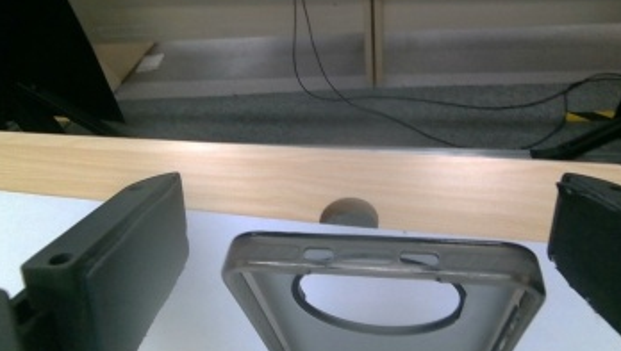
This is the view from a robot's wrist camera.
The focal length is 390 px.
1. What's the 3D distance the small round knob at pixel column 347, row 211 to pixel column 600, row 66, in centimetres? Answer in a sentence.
Taking depth into account, the small round knob at pixel column 347, row 211 and pixel column 600, row 66 are 166.9 cm apart.
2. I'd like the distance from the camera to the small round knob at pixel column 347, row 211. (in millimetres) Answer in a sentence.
Seen from the camera, the small round knob at pixel column 347, row 211 lies at a depth of 341 mm.
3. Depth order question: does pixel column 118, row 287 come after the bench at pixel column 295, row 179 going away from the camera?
no
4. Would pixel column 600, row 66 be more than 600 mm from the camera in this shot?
yes
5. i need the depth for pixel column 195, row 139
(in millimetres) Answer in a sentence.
Pixel column 195, row 139 sits 1537 mm from the camera.
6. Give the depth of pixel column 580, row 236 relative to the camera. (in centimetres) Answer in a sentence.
The camera sees pixel column 580, row 236 at a depth of 8.1 cm.
